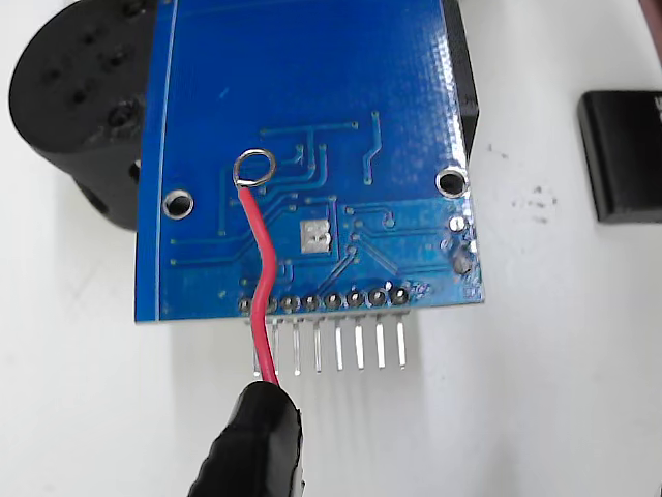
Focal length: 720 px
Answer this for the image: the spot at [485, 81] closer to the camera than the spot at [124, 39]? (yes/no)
No.
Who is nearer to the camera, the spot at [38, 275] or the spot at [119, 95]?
The spot at [119, 95].
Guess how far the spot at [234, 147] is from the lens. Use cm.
18.7 centimeters.
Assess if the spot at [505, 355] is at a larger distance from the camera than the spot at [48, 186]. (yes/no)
No.
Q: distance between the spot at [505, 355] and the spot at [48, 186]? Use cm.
19.7 centimeters.
